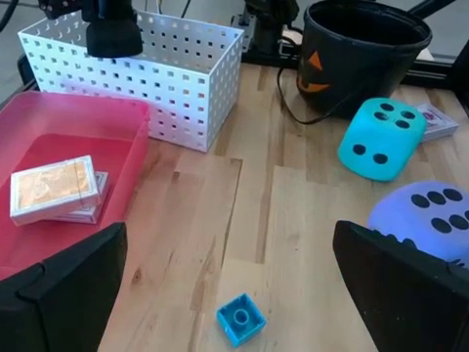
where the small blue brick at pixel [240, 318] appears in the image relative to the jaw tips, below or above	below
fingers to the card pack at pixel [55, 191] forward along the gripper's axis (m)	0.224
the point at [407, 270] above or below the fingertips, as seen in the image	below
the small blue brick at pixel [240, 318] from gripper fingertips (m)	0.206
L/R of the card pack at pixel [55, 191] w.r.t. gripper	left
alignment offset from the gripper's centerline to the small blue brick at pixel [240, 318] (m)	right by 0.023, down by 0.160
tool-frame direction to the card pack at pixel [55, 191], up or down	down
